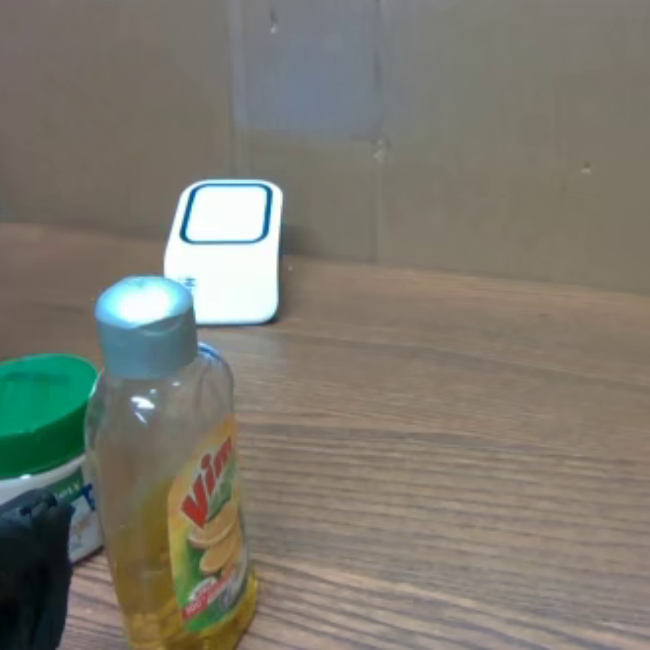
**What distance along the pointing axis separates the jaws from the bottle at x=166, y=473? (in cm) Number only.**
10.1

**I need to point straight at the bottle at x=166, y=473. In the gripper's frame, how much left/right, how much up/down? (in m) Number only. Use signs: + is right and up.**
(-0.083, -0.076)

